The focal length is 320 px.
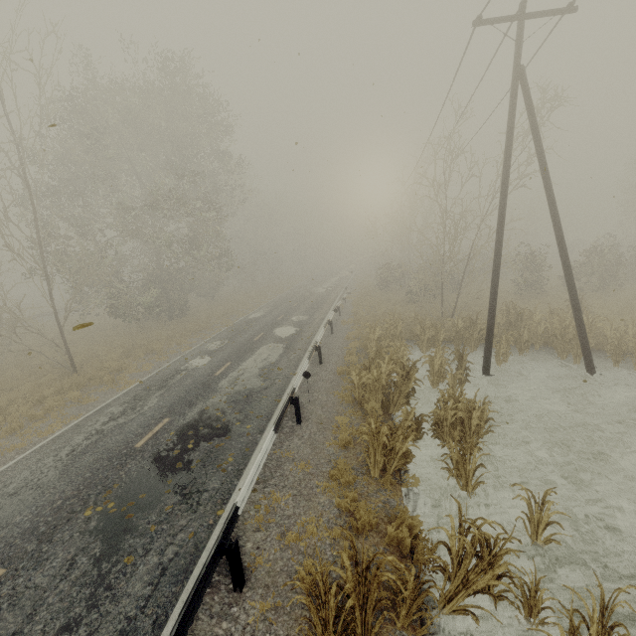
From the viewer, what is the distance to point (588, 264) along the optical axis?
78.6ft

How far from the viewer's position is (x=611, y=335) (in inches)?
511

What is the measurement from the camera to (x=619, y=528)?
6.37 m

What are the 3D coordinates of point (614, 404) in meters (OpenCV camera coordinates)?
(9.62, 2.82, 10.31)

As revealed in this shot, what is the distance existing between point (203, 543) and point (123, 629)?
61.2 inches

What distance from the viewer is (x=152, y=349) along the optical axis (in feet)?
63.0

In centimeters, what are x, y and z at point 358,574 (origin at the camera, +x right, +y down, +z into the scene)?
(52, 331, 410)

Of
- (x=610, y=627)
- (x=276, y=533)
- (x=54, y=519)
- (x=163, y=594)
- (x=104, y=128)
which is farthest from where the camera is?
(x=104, y=128)

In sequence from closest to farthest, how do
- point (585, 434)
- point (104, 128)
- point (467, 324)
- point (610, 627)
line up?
point (610, 627), point (585, 434), point (467, 324), point (104, 128)

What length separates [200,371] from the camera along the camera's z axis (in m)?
14.8

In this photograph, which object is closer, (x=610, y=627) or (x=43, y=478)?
(x=610, y=627)

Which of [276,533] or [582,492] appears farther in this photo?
[582,492]

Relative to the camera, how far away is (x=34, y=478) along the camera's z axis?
8312 millimetres

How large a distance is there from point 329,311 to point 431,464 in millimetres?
17744

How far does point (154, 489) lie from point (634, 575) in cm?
957

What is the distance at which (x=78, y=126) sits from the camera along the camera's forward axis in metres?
20.0

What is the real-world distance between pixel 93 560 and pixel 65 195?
21.3m

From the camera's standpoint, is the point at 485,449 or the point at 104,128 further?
the point at 104,128

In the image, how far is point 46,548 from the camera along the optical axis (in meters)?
6.16

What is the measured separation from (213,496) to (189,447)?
2189 mm

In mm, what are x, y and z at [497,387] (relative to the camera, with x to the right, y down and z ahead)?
(6848, 2637, 12141)
